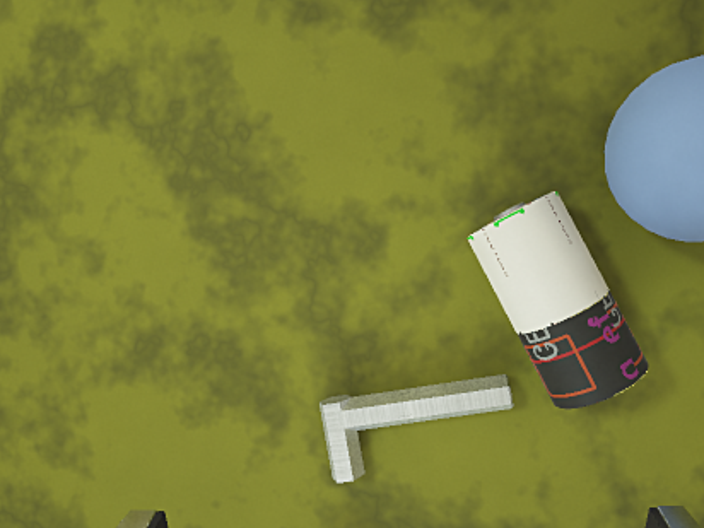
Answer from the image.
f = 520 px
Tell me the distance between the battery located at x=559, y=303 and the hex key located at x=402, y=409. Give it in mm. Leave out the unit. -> 54
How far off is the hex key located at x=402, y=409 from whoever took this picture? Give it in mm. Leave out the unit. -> 146
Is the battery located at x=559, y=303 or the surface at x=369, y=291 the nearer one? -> battery located at x=559, y=303
